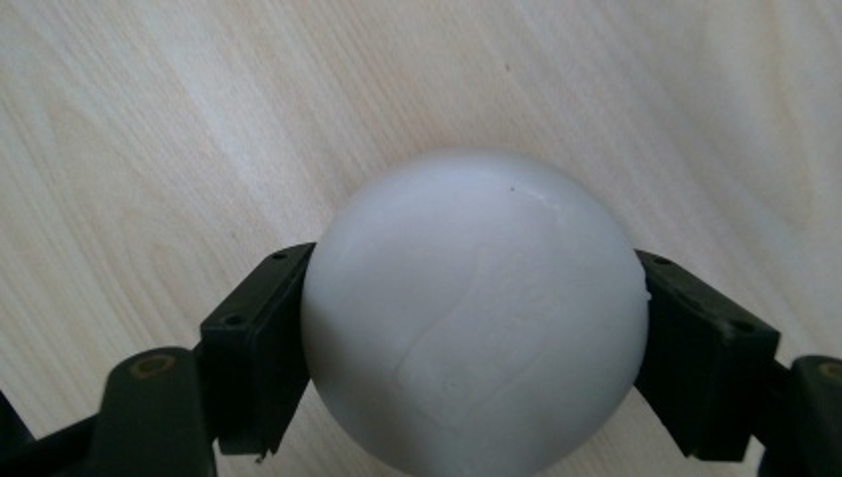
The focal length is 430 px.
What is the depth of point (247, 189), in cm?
13.0
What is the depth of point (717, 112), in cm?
12.1
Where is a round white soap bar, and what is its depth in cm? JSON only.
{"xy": [475, 305], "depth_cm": 7.0}
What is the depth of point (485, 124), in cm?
12.4
